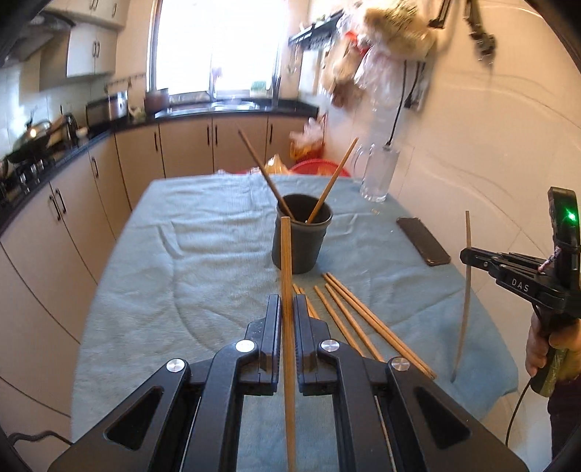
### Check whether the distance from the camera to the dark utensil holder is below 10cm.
Nope.

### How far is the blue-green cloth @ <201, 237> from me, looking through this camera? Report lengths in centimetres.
About 39.3cm.

